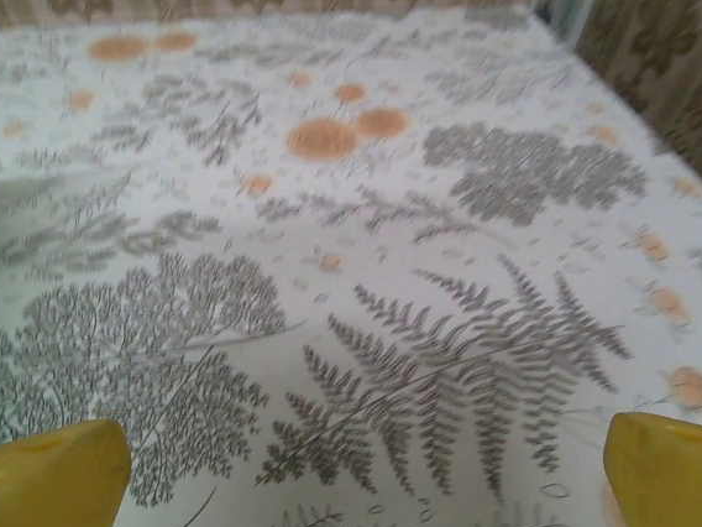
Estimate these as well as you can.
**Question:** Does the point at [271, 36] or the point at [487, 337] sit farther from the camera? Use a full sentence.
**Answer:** In this photo, of the point at [271, 36] and the point at [487, 337], the more distant one is the point at [271, 36].

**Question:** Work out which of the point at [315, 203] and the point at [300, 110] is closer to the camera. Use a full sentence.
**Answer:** Looking at the point at [315, 203] and the point at [300, 110], the camera sits closer to the point at [315, 203].

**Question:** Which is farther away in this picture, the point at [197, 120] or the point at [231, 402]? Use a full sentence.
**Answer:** Checking the point at [197, 120] against the point at [231, 402], the farther from the camera turns out to be the point at [197, 120].

